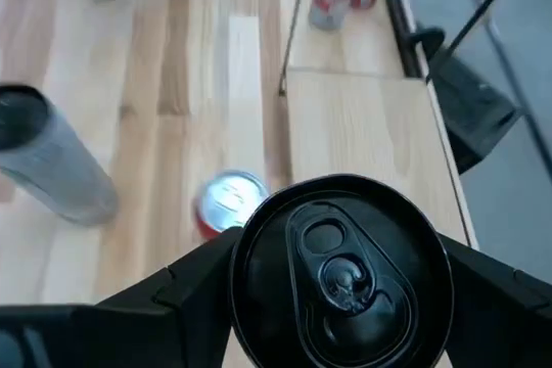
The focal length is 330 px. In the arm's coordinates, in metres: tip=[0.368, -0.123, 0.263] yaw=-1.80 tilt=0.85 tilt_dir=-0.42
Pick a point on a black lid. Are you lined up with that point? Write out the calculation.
Black lid: pixel (341, 281)
Where the gripper would land if lowered straight down: (331, 241)
Offset right in the image ≈ -0.005 m (measured in the arm's xy plane; from this camera angle, the point appears right of the landing spot)
Offset up in the image ≈ -0.018 m
Image right, in the arm's axes = (cos(yaw), sin(yaw)) = (cos(-1.80), sin(-1.80)) = (-0.227, -0.974)
Image up, in the arm's axes = (-sin(yaw), cos(yaw)) = (0.974, -0.227)
Move = offset right · image right + offset up · image up = -0.005 · (-0.227, -0.974) + (-0.018) · (0.974, -0.227) = (-0.016, 0.009) m
Goal = tip + move = (0.368, -0.123) + (-0.016, 0.009) = (0.352, -0.114) m
Distance to move = √((-0.016)² + 0.009²) = 0.018 m
Lined up (within 0.02 m)? 0.018 < 0.02, so yes
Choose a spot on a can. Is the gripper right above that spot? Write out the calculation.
Can: pixel (24, 138)
Where the gripper would land if lowered straight down: (331, 241)
Offset right in the image ≈ -0.169 m
Offset up in the image ≈ 0.090 m
Image right, in the arm's axes = (cos(yaw), sin(yaw)) = (cos(-1.80), sin(-1.80)) = (-0.227, -0.974)
Image up, in the arm's axes = (-sin(yaw), cos(yaw)) = (0.974, -0.227)
Move = offset right · image right + offset up · image up = -0.169 · (-0.227, -0.974) + 0.090 · (0.974, -0.227) = (0.126, 0.144) m
Goal = tip + move = (0.368, -0.123) + (0.126, 0.144) = (0.494, 0.021) m
Distance to move = √(0.126² + 0.144²) = 0.191 m
Lined up (within 0.02 m)? 0.191 ≥ 0.02, so no
